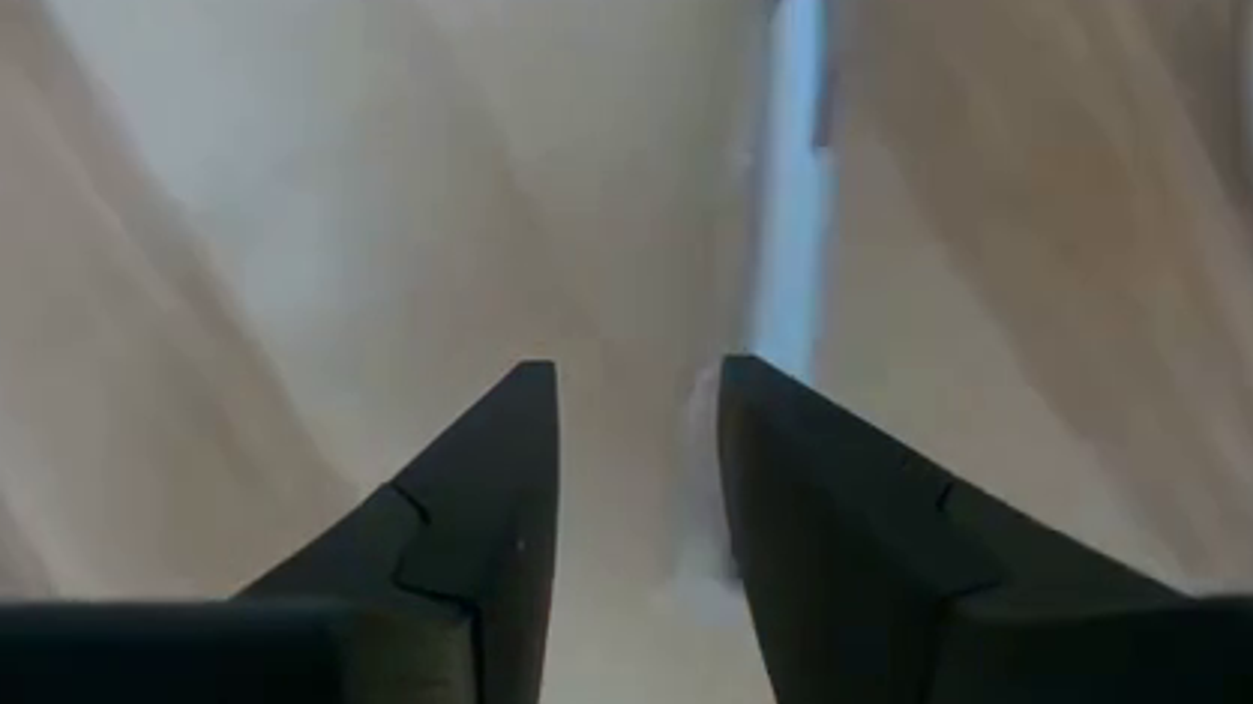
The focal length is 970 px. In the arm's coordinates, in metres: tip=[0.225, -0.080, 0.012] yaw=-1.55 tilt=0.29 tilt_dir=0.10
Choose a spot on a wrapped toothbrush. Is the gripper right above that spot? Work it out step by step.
Wrapped toothbrush: pixel (795, 118)
Going straight down, the gripper lands at: (635, 340)
Gap right in the picture ≈ 0.023 m
Gap up in the picture ≈ 0.031 m
Picture right, in the arm's axes = (cos(yaw), sin(yaw)) = (cos(-1.55), sin(-1.55)) = (0.021, -1.000)
Picture up, in the arm's axes = (-sin(yaw), cos(yaw)) = (1.000, 0.021)
Move = gap right × picture right + gap up × picture up = 0.023 × (0.021, -1.000) + 0.031 × (1.000, 0.021) = (0.031, -0.022) m
Target = tip + move = (0.225, -0.080) + (0.031, -0.022) = (0.256, -0.102) m
Distance to move = √(0.031² + (-0.022)²) = 0.038 m
Lined up (within 0.02 m)? 0.038 ≥ 0.02, so no
